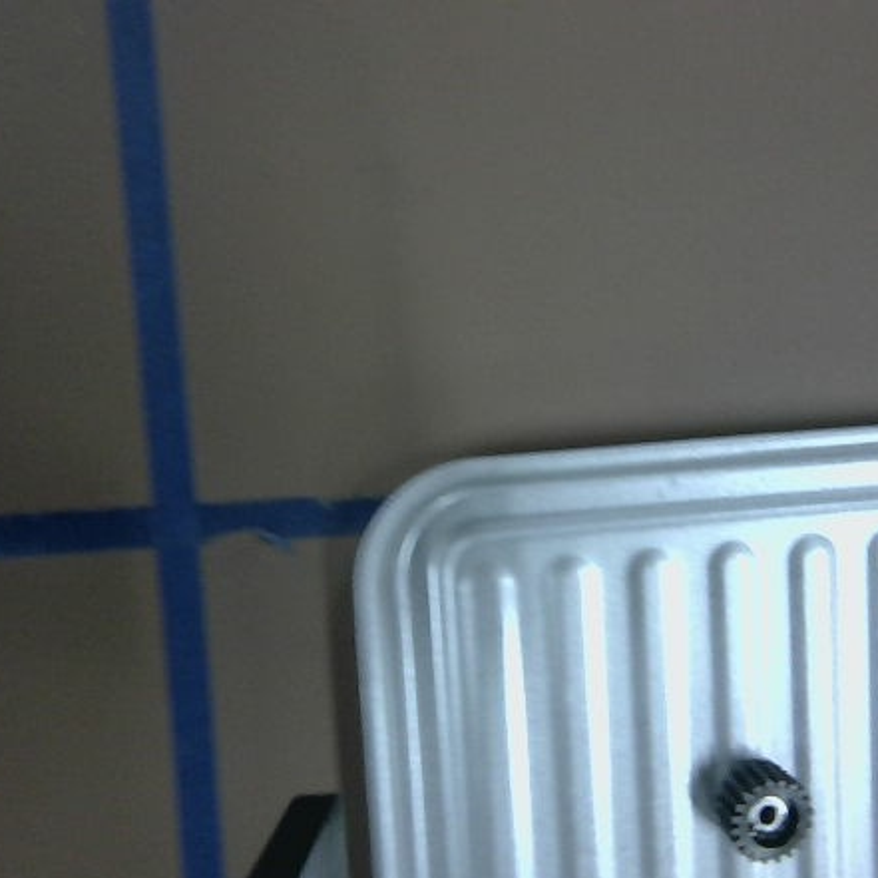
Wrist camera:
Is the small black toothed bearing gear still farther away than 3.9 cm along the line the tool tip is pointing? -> yes
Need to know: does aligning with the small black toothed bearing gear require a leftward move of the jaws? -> no
